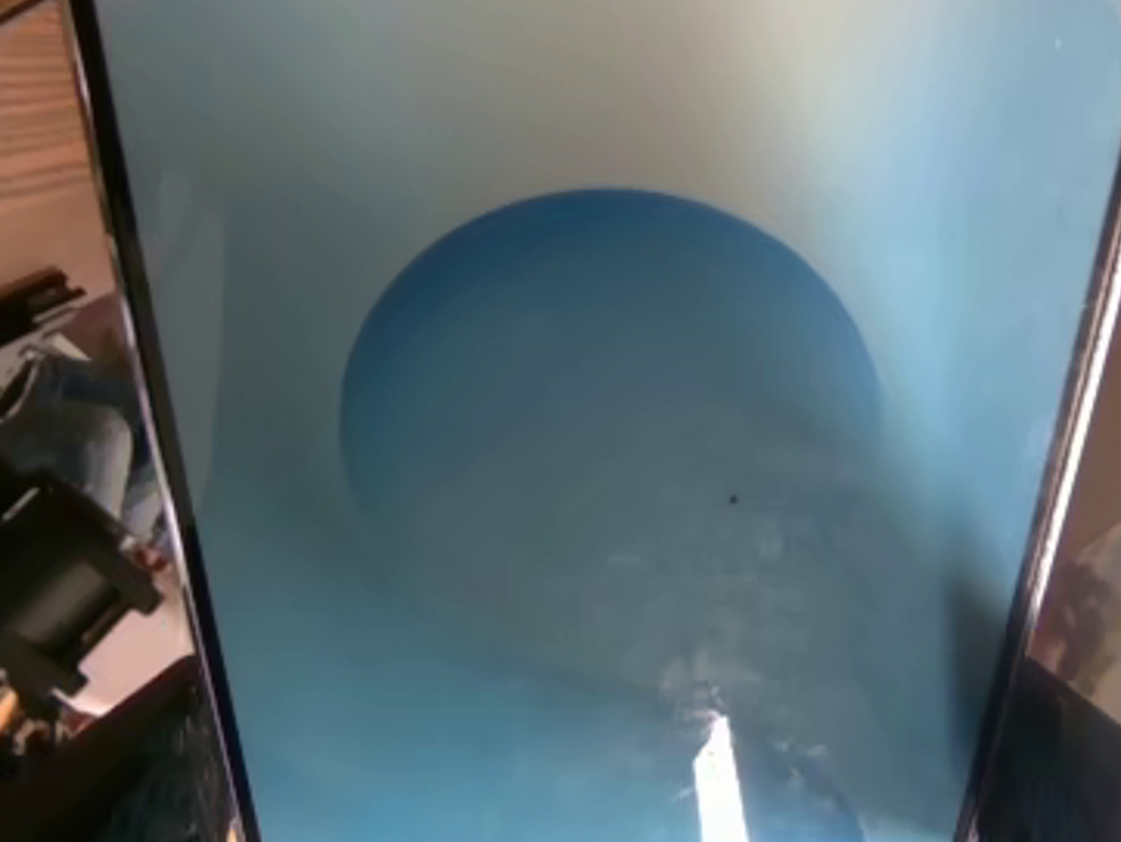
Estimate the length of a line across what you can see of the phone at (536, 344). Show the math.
Real size ≈ 6.9 cm
Edges: (138, 344), (1100, 344)
Apparent size = 1100 − 138 = 962 px
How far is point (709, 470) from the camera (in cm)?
7.7
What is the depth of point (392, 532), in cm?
7.8
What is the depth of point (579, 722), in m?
0.085
